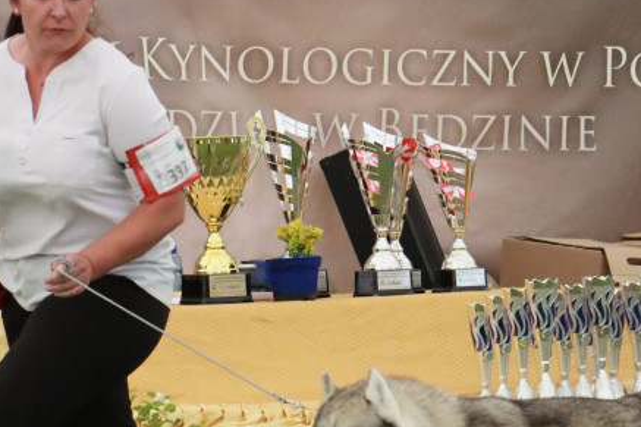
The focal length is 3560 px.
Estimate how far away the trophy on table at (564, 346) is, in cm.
1241.4
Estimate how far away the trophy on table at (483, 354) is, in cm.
1243.0
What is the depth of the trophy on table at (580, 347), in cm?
1239.8
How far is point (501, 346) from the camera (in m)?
12.383
